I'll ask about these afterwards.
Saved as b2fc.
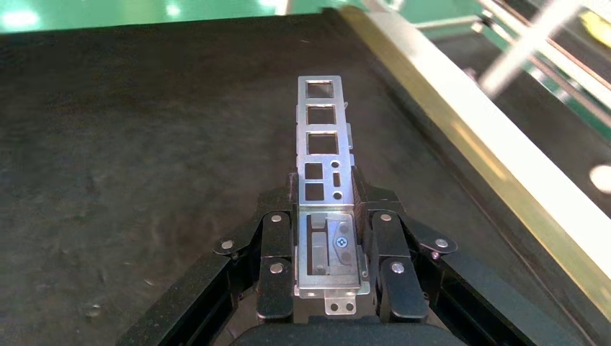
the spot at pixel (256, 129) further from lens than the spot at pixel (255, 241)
Yes

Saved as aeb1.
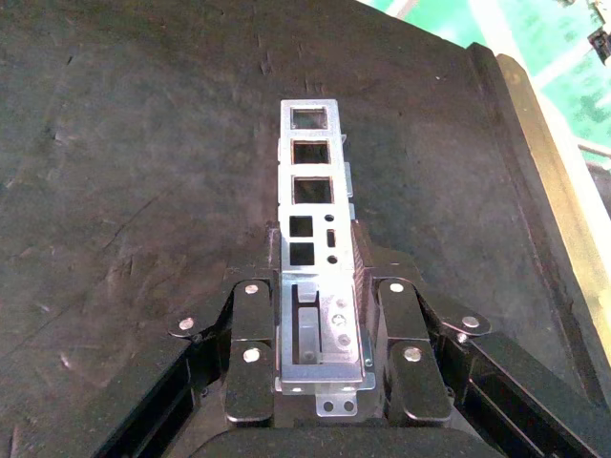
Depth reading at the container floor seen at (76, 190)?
Approximately 14.4 centimetres

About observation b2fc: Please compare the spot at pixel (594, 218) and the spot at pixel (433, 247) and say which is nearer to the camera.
The spot at pixel (433, 247)

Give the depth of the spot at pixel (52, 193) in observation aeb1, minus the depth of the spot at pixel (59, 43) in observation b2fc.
-12.4 centimetres

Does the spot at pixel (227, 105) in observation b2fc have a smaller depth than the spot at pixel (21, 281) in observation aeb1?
No

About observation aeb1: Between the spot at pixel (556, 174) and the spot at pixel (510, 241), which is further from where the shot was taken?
The spot at pixel (556, 174)

